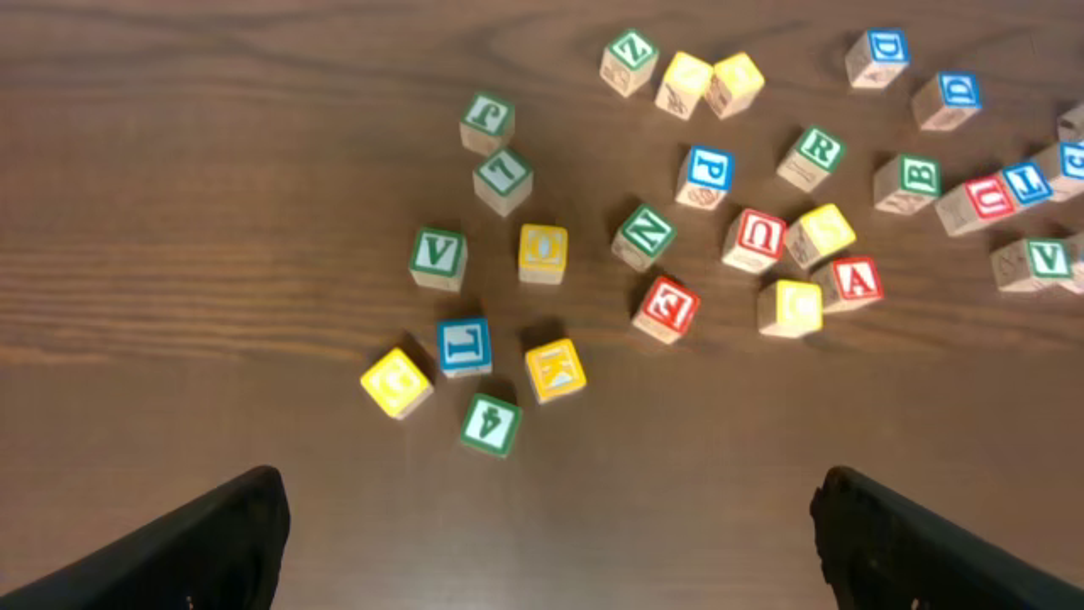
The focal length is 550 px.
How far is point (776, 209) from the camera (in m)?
0.410
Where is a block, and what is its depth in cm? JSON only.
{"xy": [945, 102], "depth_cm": 41.1}
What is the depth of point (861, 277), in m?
0.366
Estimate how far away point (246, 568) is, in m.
0.084
